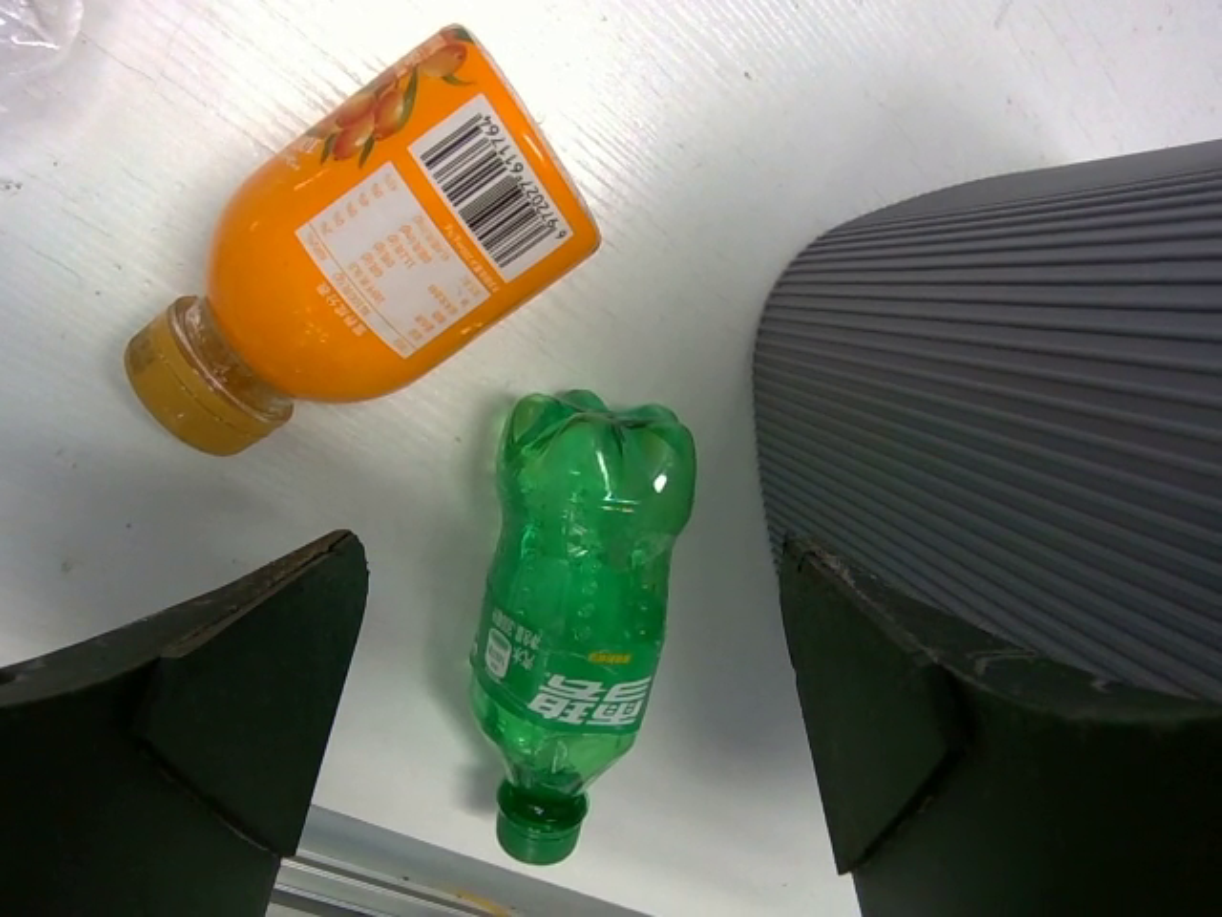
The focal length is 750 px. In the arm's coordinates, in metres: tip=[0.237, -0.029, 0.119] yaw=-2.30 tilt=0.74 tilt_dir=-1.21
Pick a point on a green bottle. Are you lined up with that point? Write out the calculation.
Green bottle: at (596, 482)
Going straight down, the gripper lands at: (455, 443)
Error right in the image ≈ 0.029 m
Error up in the image ≈ -0.004 m
Image right, in the arm's axes = (cos(yaw), sin(yaw)) = (cos(-2.30), sin(-2.30)) = (-0.666, -0.746)
Image up, in the arm's axes = (-sin(yaw), cos(yaw)) = (0.746, -0.666)
Move = error right * image right + error up * image up = 0.029 * (-0.666, -0.746) + (-0.004) * (0.746, -0.666) = (-0.022, -0.019) m
Target = tip + move = (0.237, -0.029) + (-0.022, -0.019) = (0.215, -0.048) m
Length of the move = sqrt((-0.022)^2 + (-0.019)^2) = 0.029 m
Lined up (within 0.02 m)? 0.029 >= 0.02, so no
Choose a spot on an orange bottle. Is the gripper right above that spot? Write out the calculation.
Orange bottle: at (422, 211)
Going straight down, the gripper lands at: (455, 443)
Error right in the image ≈ -0.019 m
Error up in the image ≈ 0.066 m
Image right, in the arm's axes = (cos(yaw), sin(yaw)) = (cos(-2.30), sin(-2.30)) = (-0.666, -0.746)
Image up, in the arm's axes = (-sin(yaw), cos(yaw)) = (0.746, -0.666)
Move = error right * image right + error up * image up = -0.019 * (-0.666, -0.746) + 0.066 * (0.746, -0.666) = (0.062, -0.030) m
Target = tip + move = (0.237, -0.029) + (0.062, -0.030) = (0.299, -0.059) m
Length of the move = sqrt(0.062^2 + (-0.030)^2) = 0.069 m
Lined up (within 0.02 m)? 0.069 >= 0.02, so no
